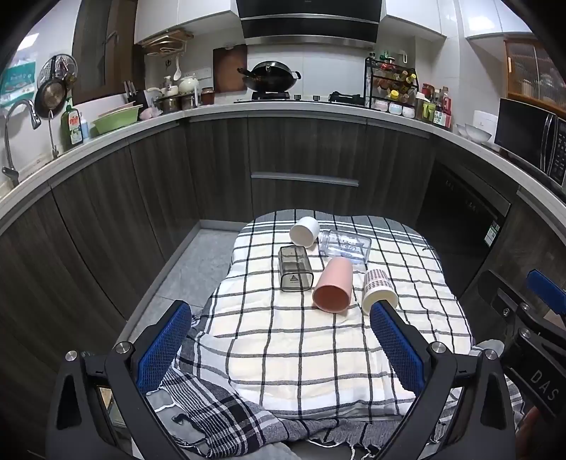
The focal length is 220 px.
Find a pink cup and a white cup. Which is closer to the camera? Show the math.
Pink cup: pixel (333, 291), depth ≈ 39.7 cm
White cup: pixel (303, 234), depth ≈ 53.8 cm
Compare the depths: 39.7 < 53.8
Closer to the camera: pink cup
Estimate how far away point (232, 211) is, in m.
1.316
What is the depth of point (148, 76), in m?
1.114
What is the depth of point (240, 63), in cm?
116.3
